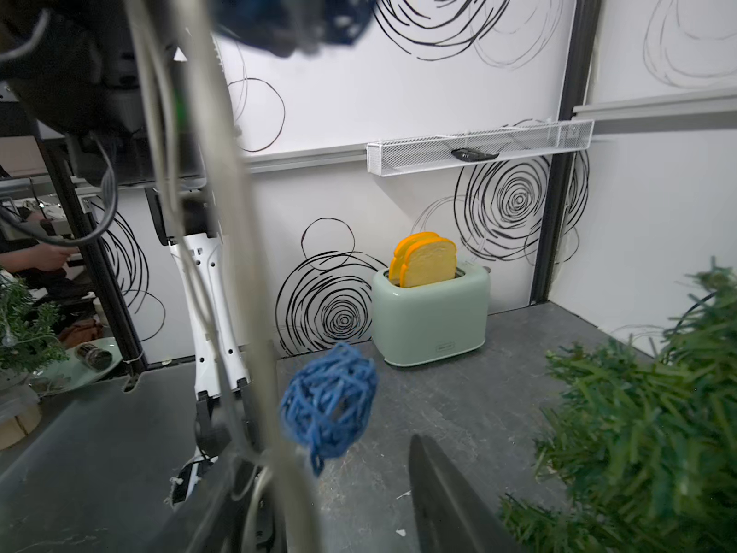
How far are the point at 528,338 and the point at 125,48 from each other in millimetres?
780

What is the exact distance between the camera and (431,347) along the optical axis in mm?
620

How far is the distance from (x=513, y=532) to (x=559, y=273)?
0.770m

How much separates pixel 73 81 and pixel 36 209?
0.798 metres

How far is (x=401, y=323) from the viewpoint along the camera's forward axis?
58.5cm

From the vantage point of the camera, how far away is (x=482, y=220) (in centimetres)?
79.2

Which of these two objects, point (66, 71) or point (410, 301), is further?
point (410, 301)

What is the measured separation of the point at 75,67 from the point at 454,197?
0.728 metres

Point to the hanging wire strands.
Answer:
[280,478]

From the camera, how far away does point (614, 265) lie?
75.2cm

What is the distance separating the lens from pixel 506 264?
0.860 metres

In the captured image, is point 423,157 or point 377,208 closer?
point 423,157

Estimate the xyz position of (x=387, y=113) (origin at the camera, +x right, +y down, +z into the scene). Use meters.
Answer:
(0.034, -0.307, 0.633)

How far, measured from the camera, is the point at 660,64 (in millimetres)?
616

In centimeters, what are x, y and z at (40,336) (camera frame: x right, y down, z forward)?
(-56.1, 9.5, 46.1)

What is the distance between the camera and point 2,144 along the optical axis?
523 millimetres

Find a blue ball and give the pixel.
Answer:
(331, 402)

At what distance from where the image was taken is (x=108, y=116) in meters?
0.116

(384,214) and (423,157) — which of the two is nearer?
(423,157)
